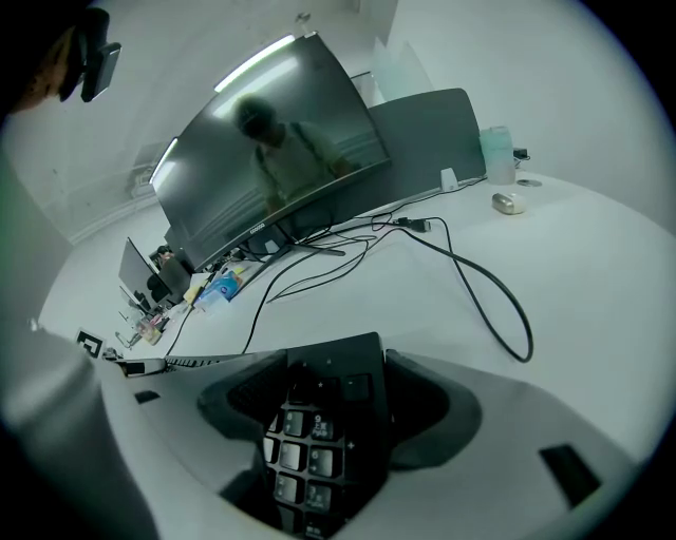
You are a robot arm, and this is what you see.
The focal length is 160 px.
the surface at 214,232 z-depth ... 34.3cm
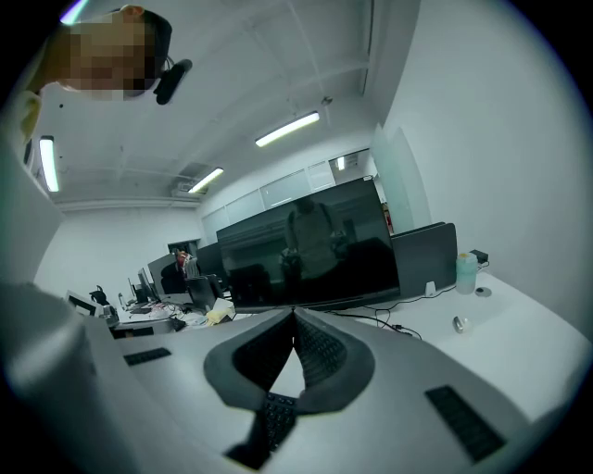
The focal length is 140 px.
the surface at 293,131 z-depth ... 268.4cm
